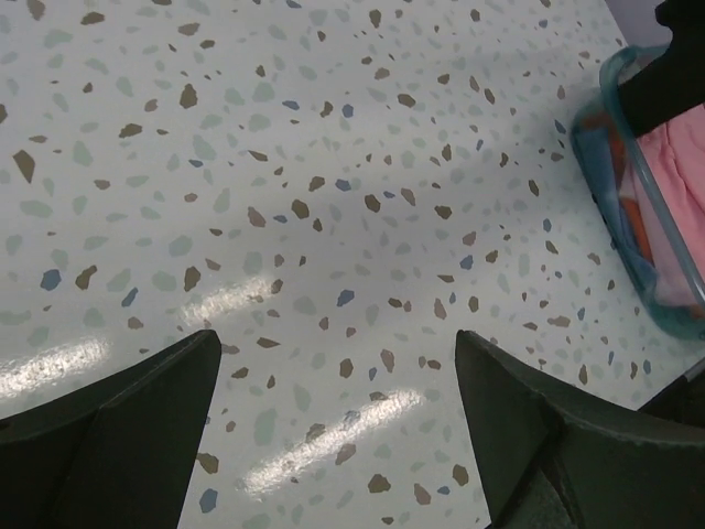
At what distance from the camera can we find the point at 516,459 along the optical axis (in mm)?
94

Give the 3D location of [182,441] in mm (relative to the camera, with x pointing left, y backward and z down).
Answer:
(48, -115, 47)

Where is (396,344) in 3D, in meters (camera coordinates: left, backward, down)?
(-0.033, -0.385, 0.068)

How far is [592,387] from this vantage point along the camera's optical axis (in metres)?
0.448

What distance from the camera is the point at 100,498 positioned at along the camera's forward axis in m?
0.079

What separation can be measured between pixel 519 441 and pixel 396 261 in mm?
315

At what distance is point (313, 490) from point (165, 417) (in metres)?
0.266

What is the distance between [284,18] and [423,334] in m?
0.341

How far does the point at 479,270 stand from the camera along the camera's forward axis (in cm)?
43.5

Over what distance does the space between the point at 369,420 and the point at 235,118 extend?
29.0 centimetres

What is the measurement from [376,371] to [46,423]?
1.034ft

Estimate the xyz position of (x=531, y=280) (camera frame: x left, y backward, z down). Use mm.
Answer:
(-182, -454, 13)

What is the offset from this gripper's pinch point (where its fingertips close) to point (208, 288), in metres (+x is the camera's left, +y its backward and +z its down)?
(0.112, -0.194, -0.008)

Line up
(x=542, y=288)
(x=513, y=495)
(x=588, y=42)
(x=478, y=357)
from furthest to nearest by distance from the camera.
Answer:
(x=588, y=42)
(x=542, y=288)
(x=478, y=357)
(x=513, y=495)

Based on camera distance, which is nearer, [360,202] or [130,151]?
[130,151]

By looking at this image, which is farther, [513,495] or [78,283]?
[78,283]

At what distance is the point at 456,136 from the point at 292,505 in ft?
1.270

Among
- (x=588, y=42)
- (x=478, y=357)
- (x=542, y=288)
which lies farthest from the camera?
(x=588, y=42)

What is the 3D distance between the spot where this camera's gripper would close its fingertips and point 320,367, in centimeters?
21.9

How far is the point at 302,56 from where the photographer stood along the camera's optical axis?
0.424m

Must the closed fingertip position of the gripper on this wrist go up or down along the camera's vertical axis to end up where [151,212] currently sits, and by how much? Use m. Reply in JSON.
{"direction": "up", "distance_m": 0.069}

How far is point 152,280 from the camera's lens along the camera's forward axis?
0.330 m

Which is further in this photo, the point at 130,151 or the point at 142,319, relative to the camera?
the point at 130,151

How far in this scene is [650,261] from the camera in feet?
1.566

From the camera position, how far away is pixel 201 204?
35.6 cm

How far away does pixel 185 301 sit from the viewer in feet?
1.097

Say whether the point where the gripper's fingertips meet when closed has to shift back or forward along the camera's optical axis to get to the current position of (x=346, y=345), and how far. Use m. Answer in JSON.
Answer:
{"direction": "forward", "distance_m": 0.221}
